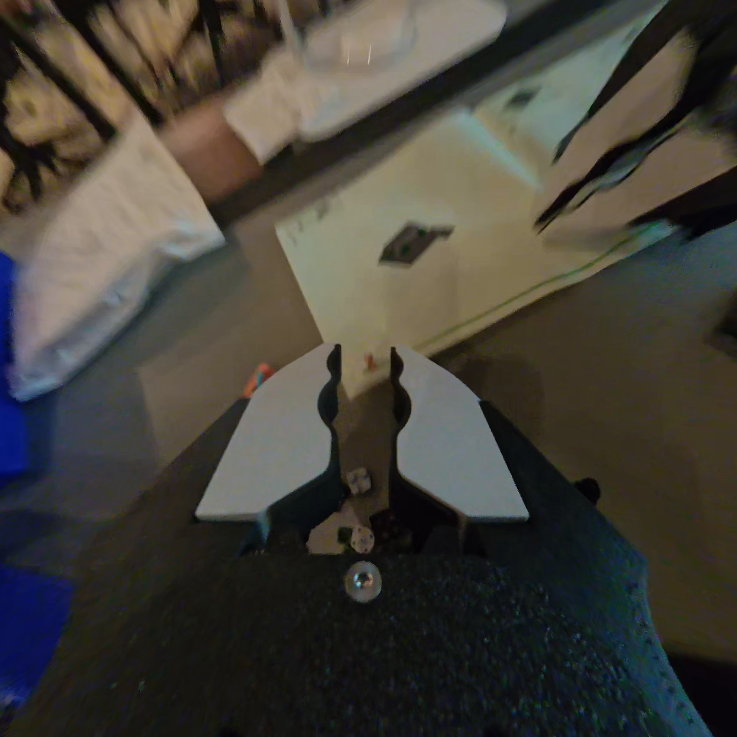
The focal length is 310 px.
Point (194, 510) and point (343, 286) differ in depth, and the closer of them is point (194, 510).
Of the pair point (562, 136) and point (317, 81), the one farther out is point (317, 81).
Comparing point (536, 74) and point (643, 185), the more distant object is point (536, 74).
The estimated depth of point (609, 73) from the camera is 0.246 meters.
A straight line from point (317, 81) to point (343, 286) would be 0.251 meters long.
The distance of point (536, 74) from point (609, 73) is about 0.055 meters.
